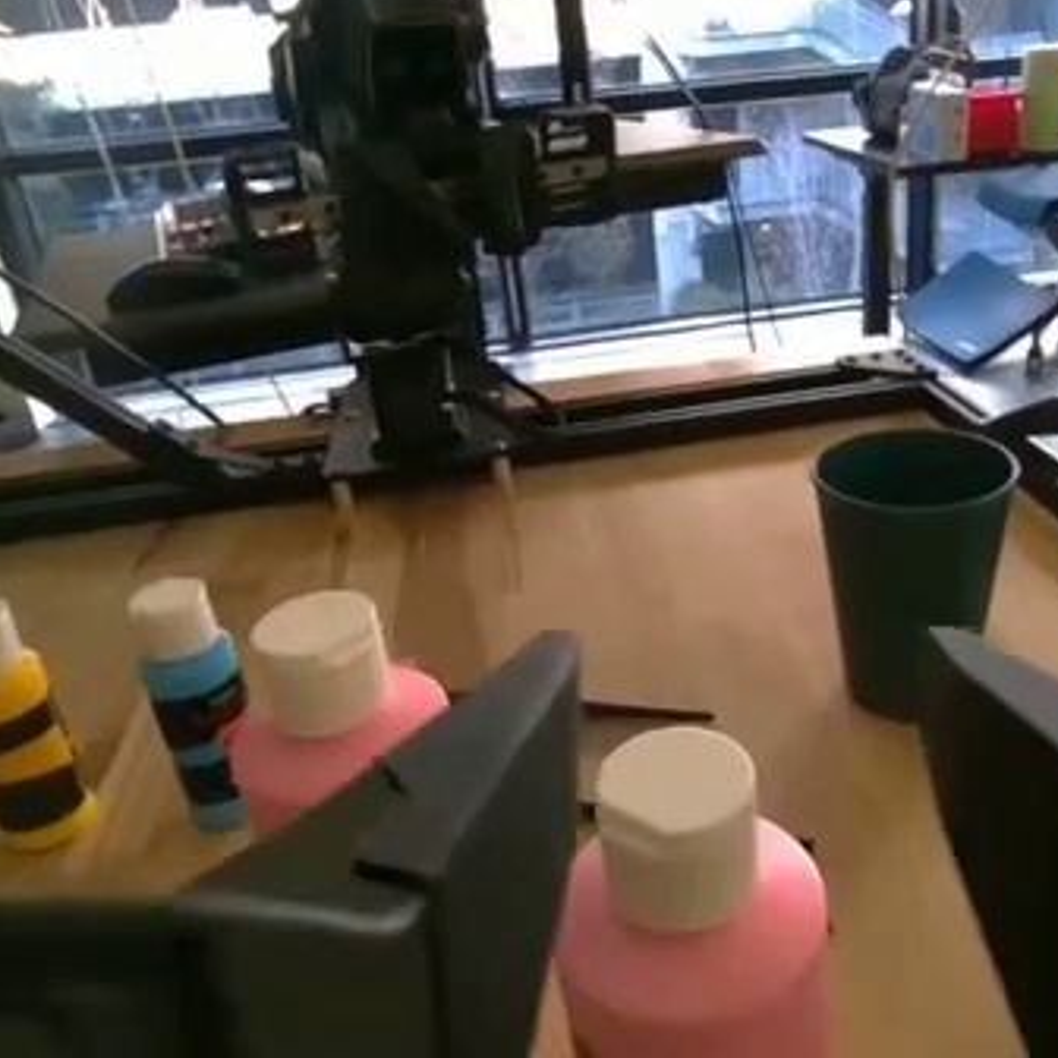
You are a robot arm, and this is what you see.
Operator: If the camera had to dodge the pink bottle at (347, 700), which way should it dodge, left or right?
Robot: right
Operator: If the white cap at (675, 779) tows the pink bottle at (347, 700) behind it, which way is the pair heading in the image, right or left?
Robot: right
